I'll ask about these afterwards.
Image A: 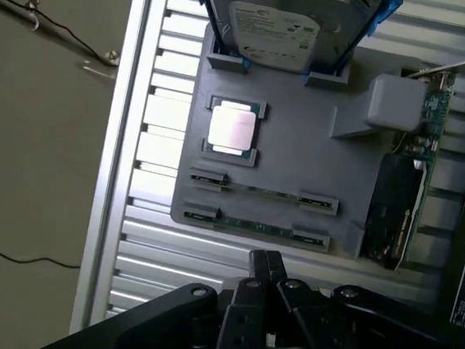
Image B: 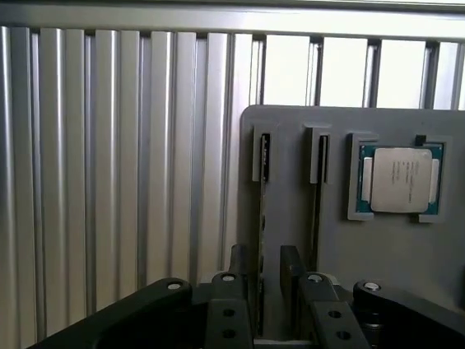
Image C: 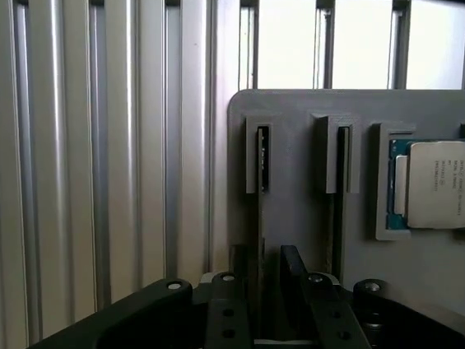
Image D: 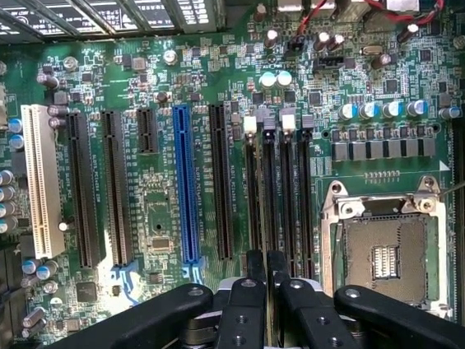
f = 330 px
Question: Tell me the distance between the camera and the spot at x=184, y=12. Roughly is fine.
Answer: 161 millimetres

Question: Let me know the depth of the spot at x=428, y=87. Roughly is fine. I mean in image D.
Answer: 188 millimetres

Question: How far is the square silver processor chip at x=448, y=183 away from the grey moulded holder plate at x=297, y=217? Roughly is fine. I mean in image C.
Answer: 74 millimetres

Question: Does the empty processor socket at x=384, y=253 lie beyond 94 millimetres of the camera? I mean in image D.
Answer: yes

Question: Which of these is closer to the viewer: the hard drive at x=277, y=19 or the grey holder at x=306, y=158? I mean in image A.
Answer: the hard drive

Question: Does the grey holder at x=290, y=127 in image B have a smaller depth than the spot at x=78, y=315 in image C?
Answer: no

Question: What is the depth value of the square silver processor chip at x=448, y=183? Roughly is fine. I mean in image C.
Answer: 152 millimetres

